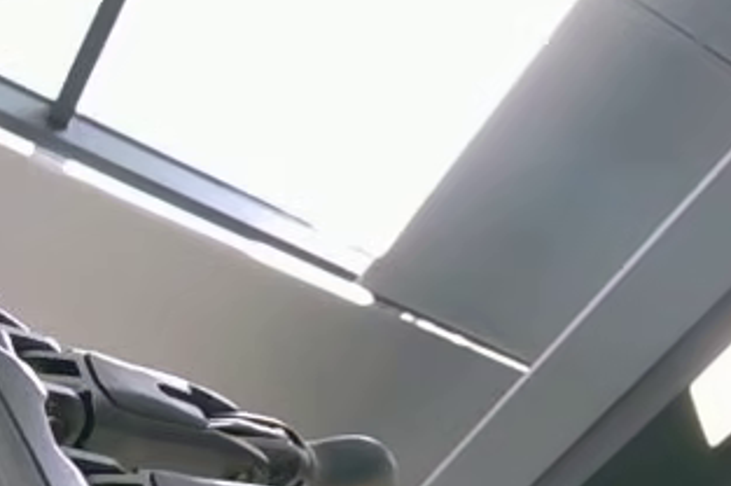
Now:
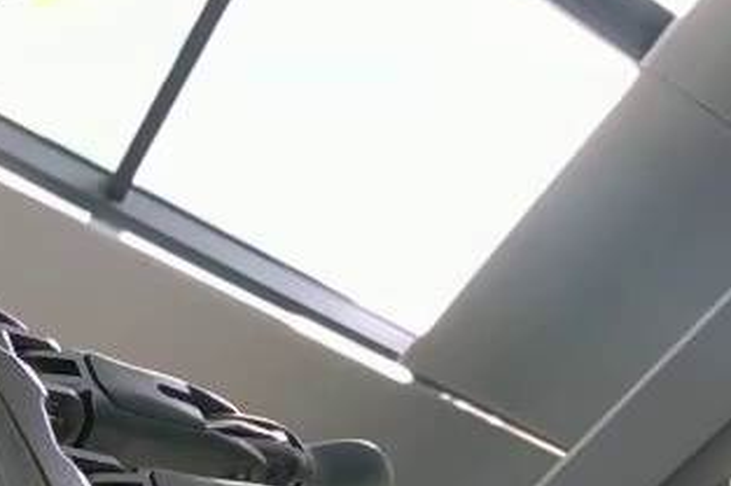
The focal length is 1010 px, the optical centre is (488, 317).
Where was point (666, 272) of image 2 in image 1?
[623, 183]
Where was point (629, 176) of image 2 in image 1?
[582, 87]
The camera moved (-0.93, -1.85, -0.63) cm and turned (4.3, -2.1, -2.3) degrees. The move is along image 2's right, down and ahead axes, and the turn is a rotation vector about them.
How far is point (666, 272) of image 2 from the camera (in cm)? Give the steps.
In image 1: (623, 183)
Lens distortion: small
With the camera's turn undone = (623, 183) rotated by (-4.3, 2.1, 2.3) degrees = (664, 265)
Parallax in y = 265 - 272 = -7 px, too small to triangulate
Depth by eye ≈ 327.6 cm
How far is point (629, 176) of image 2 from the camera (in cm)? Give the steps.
In image 1: (582, 87)
Lens distortion: small
With the camera's turn undone = (582, 87) rotated by (-4.3, 2.1, 2.3) degrees = (625, 169)
Parallax in y = 169 - 176 = -7 px, too small to triangulate
Depth by eye ≈ 305.1 cm
